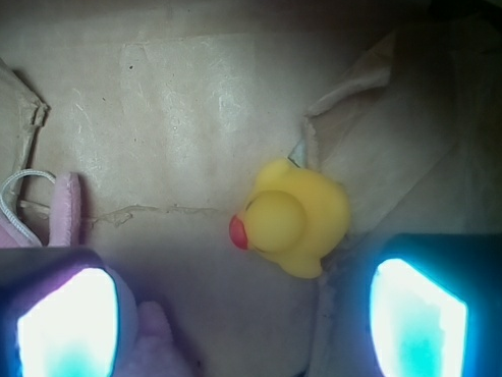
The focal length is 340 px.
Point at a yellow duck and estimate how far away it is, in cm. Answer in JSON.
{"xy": [294, 219], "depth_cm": 9.3}
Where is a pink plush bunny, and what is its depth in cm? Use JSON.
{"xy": [149, 364], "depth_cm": 10.5}
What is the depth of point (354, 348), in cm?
11.4
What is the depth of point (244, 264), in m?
0.119
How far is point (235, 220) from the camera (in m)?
0.099
